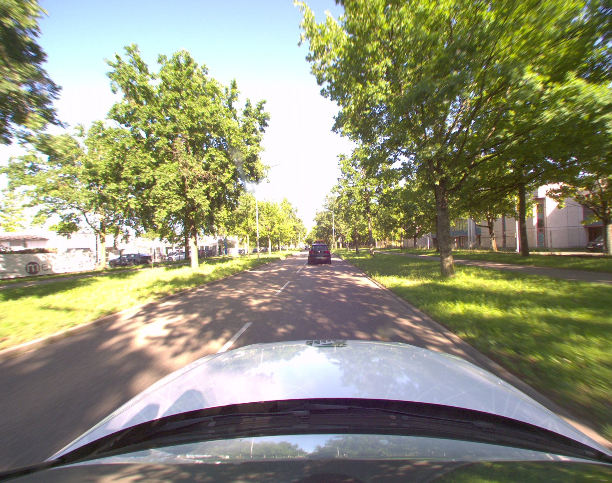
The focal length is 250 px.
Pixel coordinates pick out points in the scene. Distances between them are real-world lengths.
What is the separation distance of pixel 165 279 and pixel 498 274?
1433cm

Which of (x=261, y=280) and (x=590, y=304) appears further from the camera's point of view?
(x=261, y=280)

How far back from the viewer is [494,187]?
16341mm

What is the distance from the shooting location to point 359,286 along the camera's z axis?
9.05 meters

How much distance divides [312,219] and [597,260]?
188ft

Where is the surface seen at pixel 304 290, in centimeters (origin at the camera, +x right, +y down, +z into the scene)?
(-3, 163, 853)

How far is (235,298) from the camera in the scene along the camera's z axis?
25.9 feet

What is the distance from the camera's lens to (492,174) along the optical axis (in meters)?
14.3

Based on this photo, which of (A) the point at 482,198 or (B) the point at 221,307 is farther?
(A) the point at 482,198

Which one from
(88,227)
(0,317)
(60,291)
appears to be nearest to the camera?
(0,317)

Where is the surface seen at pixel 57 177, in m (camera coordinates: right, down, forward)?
(-16.04, -4.13, 17.74)

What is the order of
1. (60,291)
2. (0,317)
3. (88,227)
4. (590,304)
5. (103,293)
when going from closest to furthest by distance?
(590,304) → (0,317) → (103,293) → (60,291) → (88,227)

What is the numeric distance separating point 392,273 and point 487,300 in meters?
6.00

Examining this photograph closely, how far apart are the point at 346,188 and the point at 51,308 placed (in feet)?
62.2

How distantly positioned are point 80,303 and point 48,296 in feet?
10.4

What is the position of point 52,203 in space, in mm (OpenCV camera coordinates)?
(-17298, -2563, 18758)

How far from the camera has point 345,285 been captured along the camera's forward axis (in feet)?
30.7

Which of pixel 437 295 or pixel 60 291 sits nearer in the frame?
pixel 437 295

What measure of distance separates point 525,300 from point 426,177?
222 inches

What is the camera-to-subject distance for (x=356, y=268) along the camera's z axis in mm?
15799

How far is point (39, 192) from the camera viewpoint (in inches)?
681

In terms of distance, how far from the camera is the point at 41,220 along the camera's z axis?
18340mm

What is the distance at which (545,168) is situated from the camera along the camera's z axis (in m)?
12.4
